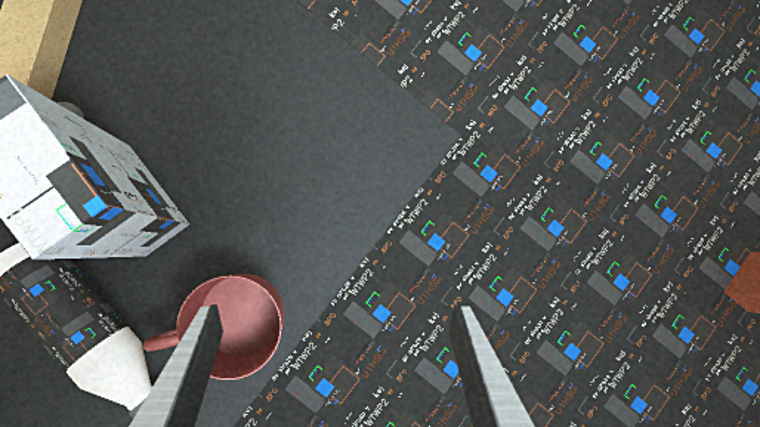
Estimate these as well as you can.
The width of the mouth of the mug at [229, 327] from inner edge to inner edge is 8 centimeters.
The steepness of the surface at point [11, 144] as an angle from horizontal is 0 deg.
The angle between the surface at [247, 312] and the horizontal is 0 deg.
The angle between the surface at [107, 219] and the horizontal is 90 deg.
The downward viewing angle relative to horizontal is 79 deg.
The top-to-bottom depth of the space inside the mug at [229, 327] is 7 centimeters.
